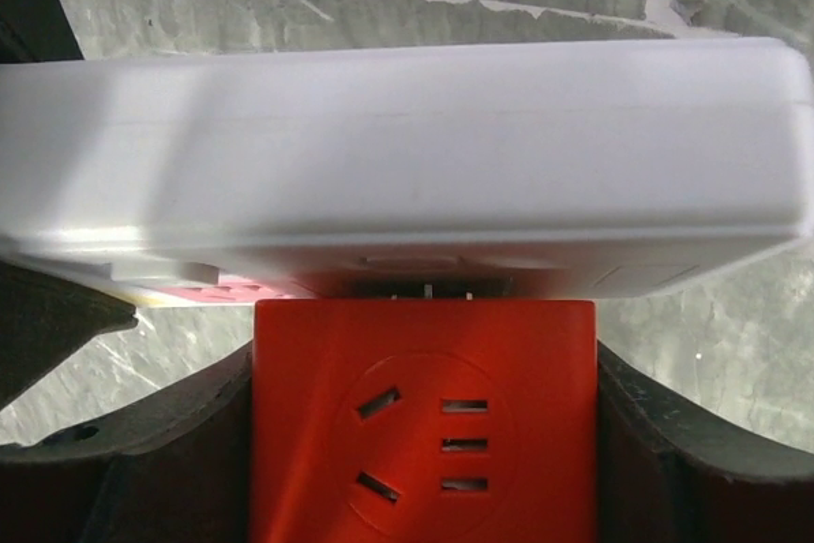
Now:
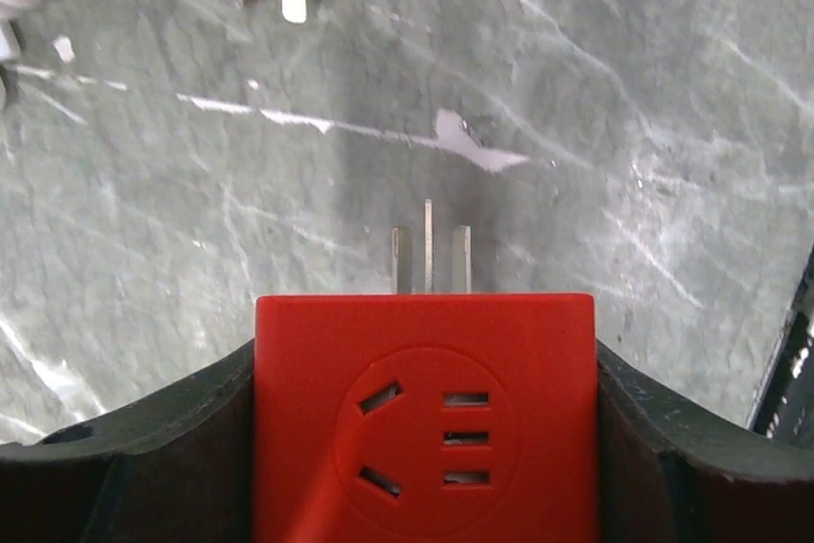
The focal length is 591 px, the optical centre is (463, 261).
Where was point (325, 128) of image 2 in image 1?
[537, 14]
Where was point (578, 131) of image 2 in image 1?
[798, 3]
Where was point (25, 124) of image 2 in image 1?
[287, 25]
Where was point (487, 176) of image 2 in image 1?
hidden
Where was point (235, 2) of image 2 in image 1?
out of view
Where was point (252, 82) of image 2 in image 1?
out of view
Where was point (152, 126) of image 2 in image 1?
[386, 20]
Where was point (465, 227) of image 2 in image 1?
hidden
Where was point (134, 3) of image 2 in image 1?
out of view
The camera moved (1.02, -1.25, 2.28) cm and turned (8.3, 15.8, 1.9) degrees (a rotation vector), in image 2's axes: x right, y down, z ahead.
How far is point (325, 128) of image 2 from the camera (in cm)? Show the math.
Same point in image 1: (537, 14)
Lens distortion: small
Corrected for the turn = (537, 14) rotated by (-8.3, -15.8, -1.9) degrees = (367, 109)
Disparity in x = 367 - 325 = 42 px
Pixels from centre = 367 - 463 = -96 px
Depth = (focal length × move right - pixels from centre × move ahead) / disparity = (591 × 1.02 - (-96) × 2.28) / 42 = (602.82 - (-218.88)) / 42 = 821.7 / 42 = 19.6 cm
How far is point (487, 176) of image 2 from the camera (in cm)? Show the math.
Same point in image 1: hidden, so can't triangulate
Depth by eye ≈ 19.6 cm
